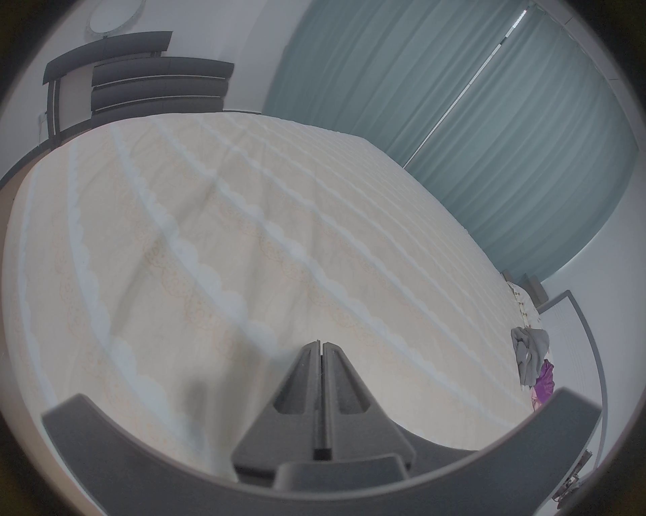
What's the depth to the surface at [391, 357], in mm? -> That's 148 mm.
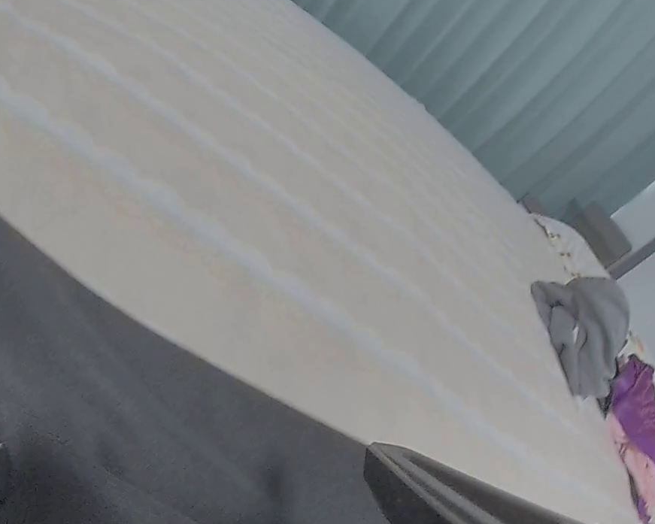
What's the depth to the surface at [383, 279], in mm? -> That's 294 mm.
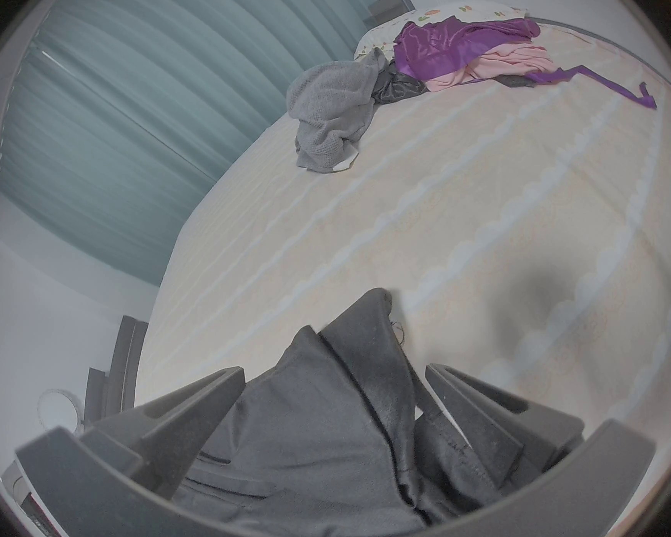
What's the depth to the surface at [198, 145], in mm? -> That's 1053 mm.
